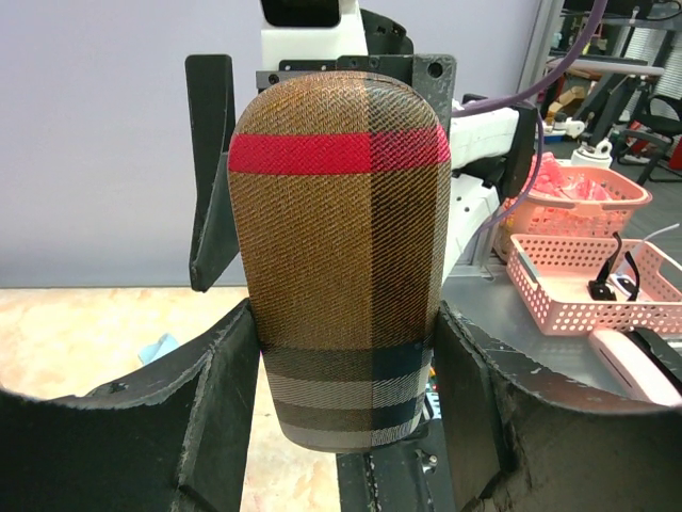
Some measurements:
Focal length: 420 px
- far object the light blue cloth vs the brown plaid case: The light blue cloth.
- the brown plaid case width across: 6 cm.
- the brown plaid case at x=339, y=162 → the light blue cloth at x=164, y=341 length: 59 cm.
